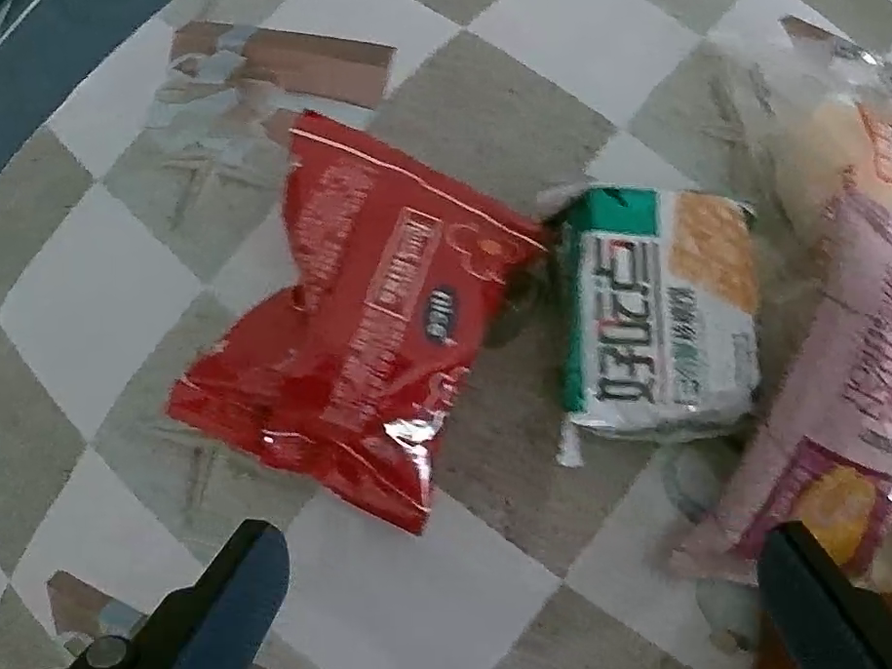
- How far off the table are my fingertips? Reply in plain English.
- The drop is 2.5cm.
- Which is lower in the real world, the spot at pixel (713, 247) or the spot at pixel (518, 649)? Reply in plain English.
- It's the spot at pixel (518, 649).
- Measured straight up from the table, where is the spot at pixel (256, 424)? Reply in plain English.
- Its height is 2.4cm.
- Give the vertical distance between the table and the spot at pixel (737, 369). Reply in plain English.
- Its height is 2.6cm.
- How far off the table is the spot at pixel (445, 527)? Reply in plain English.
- Its height is 0.0cm.
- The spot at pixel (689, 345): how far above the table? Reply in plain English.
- It's 2.5cm up.
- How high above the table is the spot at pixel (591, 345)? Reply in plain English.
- It's 2.6cm up.
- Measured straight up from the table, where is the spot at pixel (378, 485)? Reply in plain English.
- Its height is 1.6cm.
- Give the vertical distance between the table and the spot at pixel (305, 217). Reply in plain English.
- It's 3.4cm up.
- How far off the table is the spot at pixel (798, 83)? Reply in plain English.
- Its height is 2.9cm.
